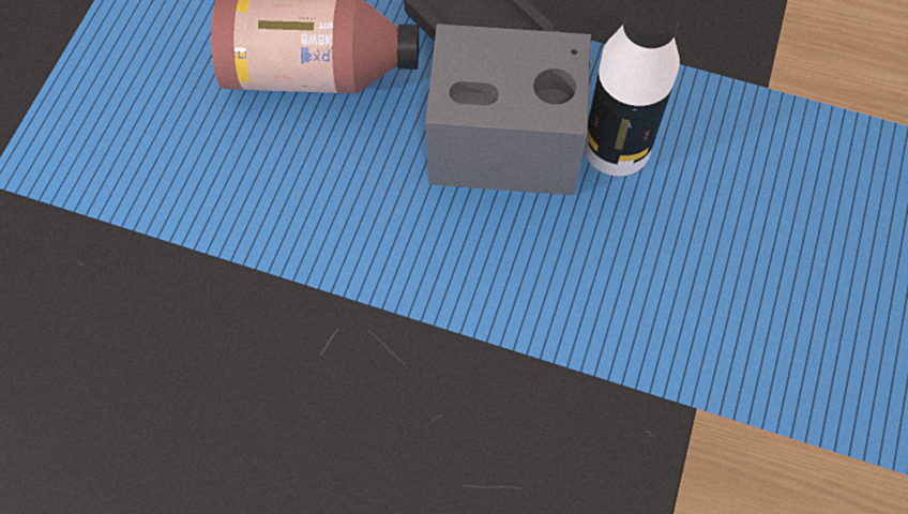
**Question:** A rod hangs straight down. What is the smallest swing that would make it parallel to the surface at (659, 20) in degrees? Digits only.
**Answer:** 90

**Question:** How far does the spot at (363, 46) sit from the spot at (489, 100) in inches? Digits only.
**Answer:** 3.8

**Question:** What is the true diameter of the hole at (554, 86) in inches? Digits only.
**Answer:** 1.0

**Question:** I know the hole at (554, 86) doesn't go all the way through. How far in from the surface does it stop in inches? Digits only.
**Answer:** 0.9

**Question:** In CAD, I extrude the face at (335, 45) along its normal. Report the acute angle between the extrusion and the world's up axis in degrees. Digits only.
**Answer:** 37

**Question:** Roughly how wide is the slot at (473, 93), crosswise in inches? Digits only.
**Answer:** 0.6

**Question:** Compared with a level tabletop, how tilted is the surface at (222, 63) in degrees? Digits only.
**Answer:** 63

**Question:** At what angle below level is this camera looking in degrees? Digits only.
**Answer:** 65

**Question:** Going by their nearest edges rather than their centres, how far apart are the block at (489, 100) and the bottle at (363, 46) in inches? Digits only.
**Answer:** 0.6

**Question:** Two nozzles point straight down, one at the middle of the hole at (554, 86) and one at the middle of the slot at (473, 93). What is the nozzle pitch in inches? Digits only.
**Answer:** 2.0

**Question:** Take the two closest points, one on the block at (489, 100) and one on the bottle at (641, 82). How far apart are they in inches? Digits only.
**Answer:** 0.2

